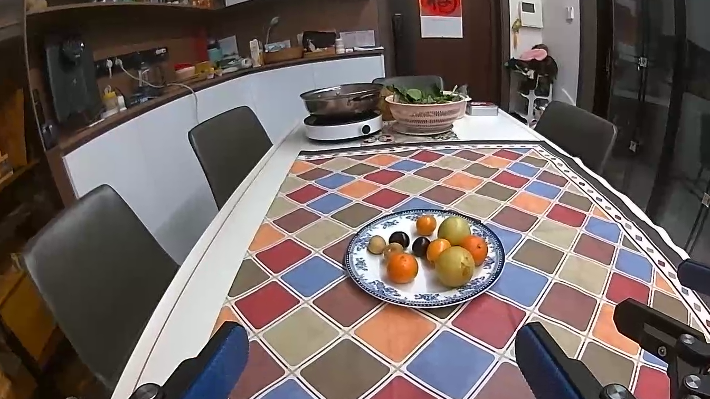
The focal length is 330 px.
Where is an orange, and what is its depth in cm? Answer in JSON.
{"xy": [401, 268], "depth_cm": 39.1}
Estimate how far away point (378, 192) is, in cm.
63.4
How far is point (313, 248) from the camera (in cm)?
48.8
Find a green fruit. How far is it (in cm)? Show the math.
Location: (454, 265)
Opposite edges: (448, 248), (461, 285)
Span in pixels = √((461 - 448)² + (285 - 248)²) = 39 px
Real span ≈ 4.7 cm
Distance from the camera = focal length · real span / span in pixels = 330 · 4.7 / 39 = 39.8 cm
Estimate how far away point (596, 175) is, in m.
0.660
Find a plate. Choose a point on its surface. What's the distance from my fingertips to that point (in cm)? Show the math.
Where the fingertips would meet: pixel (381, 317), depth ≈ 13.1 cm
Plate: pixel (366, 268), depth ≈ 42.6 cm
Ahead = object depth - fingertip depth = 42.6 - 13.1 = 29.5 cm
Right of the fingertips ≈ -2.1 cm
Down from the fingertips ≈ 1.2 cm
Distance = √(ahead² + right² + down²) = √(29.5² + (-2.1)² + 1.2²) = 29.6 cm
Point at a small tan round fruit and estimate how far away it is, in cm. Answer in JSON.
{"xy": [378, 244], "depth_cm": 45.2}
